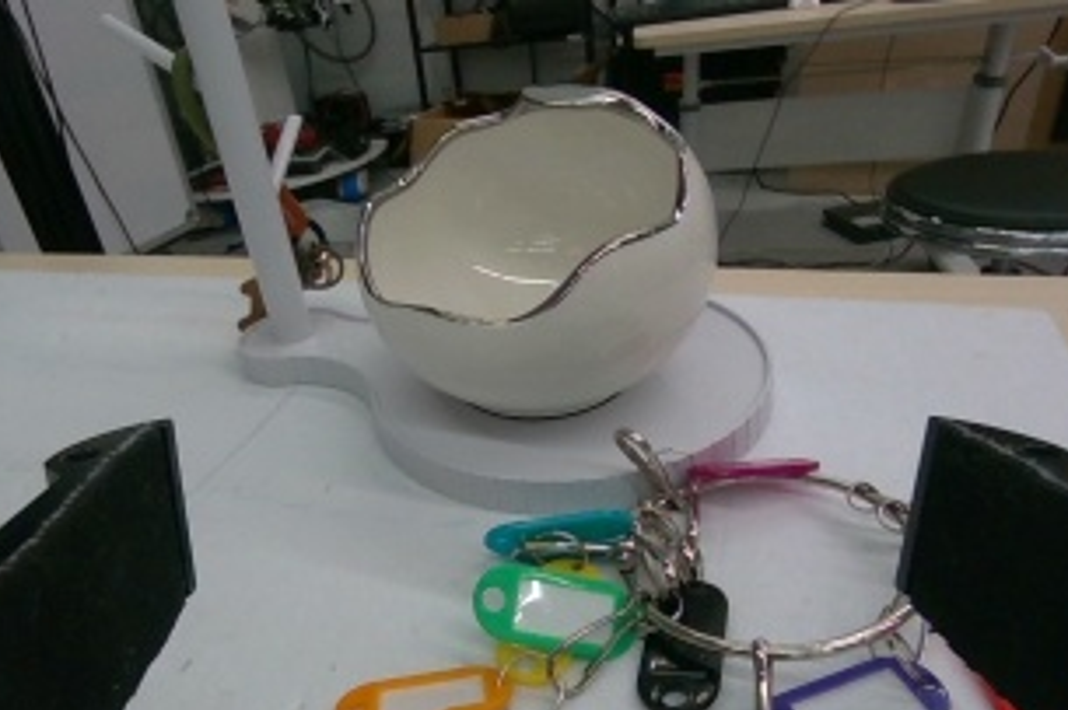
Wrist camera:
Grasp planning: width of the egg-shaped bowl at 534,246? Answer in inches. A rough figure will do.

about 5 in

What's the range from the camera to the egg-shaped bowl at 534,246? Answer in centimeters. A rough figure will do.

about 33 cm

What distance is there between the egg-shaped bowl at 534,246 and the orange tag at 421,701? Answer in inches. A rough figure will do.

about 8 in

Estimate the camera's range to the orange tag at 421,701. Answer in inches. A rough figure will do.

about 8 in

